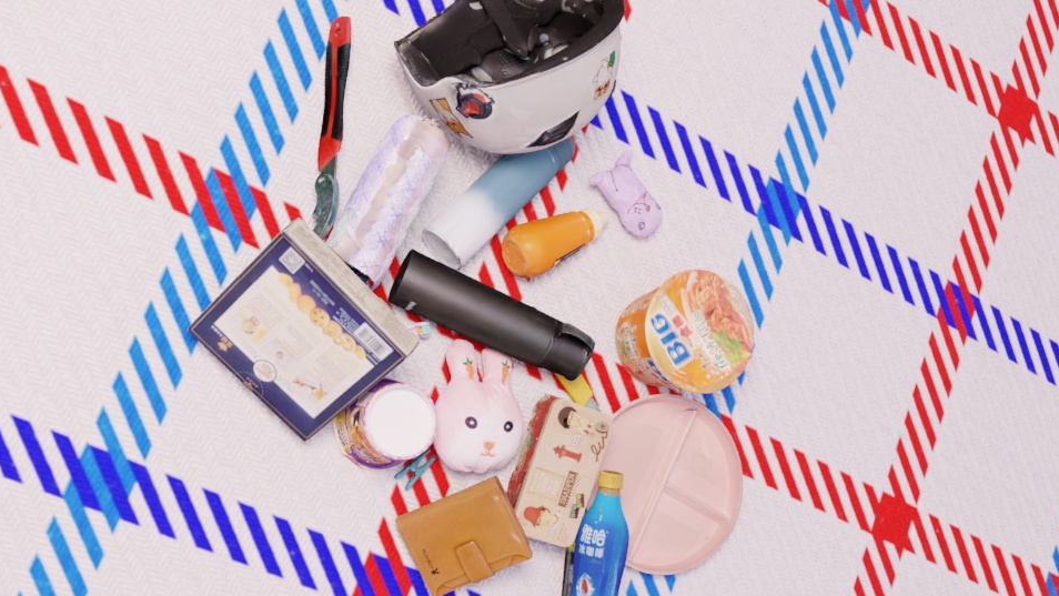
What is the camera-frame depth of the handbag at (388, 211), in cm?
113.5
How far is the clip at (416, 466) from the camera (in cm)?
119.8
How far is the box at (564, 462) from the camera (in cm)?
123.0
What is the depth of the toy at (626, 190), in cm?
129.8
